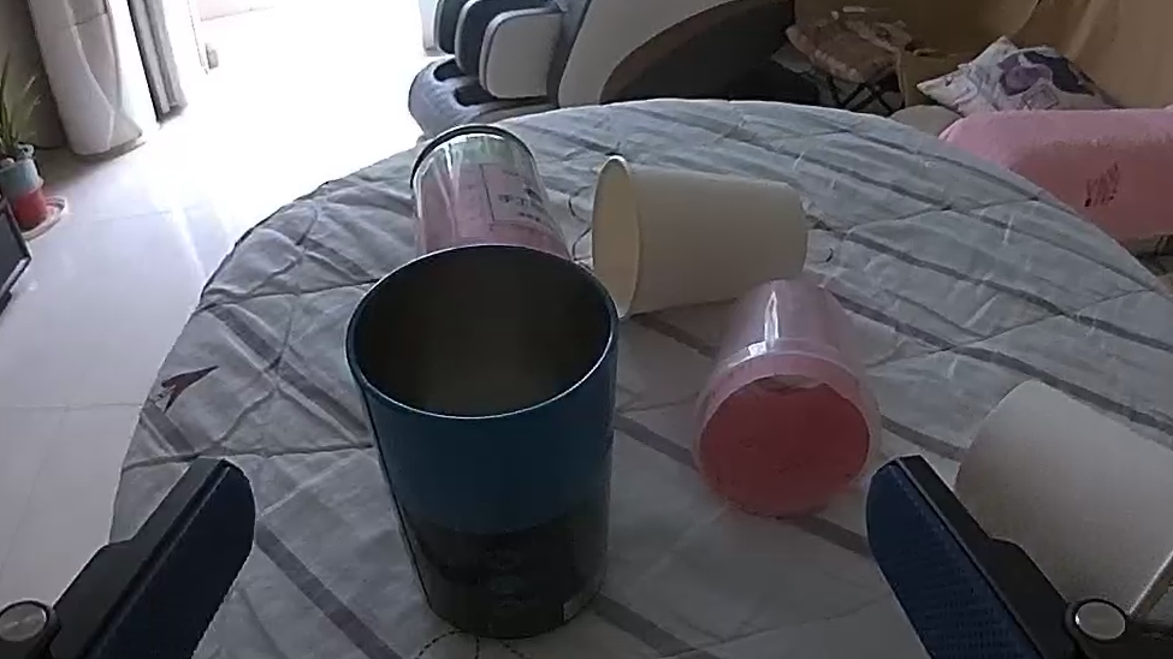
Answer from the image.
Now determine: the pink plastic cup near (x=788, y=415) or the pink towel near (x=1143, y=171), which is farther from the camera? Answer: pink towel
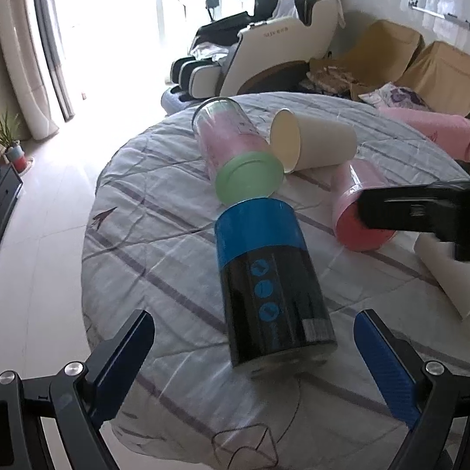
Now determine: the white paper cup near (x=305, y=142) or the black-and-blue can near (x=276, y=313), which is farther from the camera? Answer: white paper cup
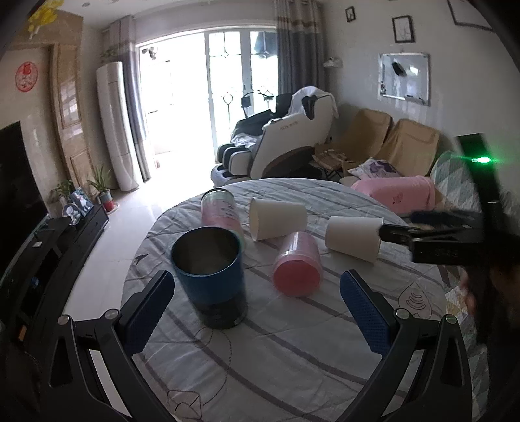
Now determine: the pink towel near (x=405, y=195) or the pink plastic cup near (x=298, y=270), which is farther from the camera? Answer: pink towel
